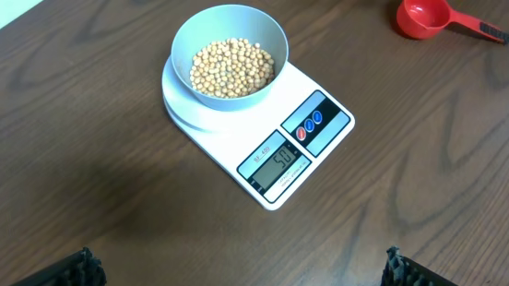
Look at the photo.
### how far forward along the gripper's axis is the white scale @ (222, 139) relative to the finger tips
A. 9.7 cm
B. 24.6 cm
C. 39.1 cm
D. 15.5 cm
B

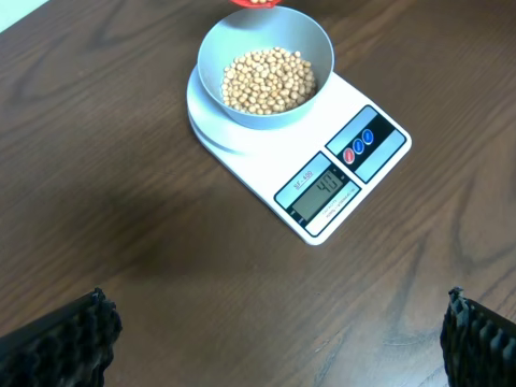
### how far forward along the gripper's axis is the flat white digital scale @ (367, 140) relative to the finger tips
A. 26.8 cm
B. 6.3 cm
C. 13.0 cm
A

